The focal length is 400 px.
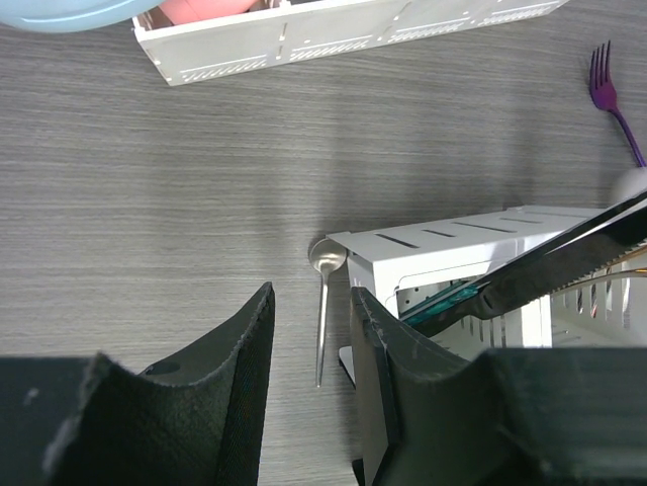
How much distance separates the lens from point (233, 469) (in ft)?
0.237

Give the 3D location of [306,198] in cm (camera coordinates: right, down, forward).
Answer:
(-1.4, -3.7, 32.2)

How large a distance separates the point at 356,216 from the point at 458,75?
0.147 metres

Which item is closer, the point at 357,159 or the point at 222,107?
the point at 222,107

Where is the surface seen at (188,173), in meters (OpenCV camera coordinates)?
(-0.104, -0.055, 0.303)

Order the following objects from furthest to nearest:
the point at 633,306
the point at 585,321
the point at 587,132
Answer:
the point at 587,132 → the point at 585,321 → the point at 633,306

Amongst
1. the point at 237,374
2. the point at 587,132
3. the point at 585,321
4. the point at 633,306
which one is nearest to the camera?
the point at 237,374

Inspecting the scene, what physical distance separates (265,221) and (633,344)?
0.946 ft

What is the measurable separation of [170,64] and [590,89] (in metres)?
0.356

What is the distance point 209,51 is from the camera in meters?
0.247

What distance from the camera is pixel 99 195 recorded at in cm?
29.3

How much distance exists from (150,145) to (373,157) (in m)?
0.174

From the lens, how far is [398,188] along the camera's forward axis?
33.5cm

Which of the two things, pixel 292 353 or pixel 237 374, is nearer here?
pixel 237 374

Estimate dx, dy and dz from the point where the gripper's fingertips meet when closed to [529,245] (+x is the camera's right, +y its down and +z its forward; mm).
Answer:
(116, -18, 68)

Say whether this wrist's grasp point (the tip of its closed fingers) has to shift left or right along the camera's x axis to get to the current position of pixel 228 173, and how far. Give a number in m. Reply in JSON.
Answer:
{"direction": "left", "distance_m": 0.071}

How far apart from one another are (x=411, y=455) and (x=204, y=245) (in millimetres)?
272

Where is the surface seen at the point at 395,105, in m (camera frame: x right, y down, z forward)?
(0.059, -0.115, 0.326)

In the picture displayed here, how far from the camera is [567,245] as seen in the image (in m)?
0.185

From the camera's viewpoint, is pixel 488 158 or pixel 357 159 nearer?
pixel 357 159

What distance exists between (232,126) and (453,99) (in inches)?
7.31

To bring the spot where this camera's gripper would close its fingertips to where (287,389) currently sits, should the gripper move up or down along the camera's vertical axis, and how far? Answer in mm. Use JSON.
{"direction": "down", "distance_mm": 105}

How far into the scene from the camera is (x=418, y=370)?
0.242 ft

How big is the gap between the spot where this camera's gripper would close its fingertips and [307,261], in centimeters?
18.0

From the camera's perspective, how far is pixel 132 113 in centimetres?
29.1

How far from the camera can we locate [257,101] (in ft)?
1.004

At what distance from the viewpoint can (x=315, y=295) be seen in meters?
0.333
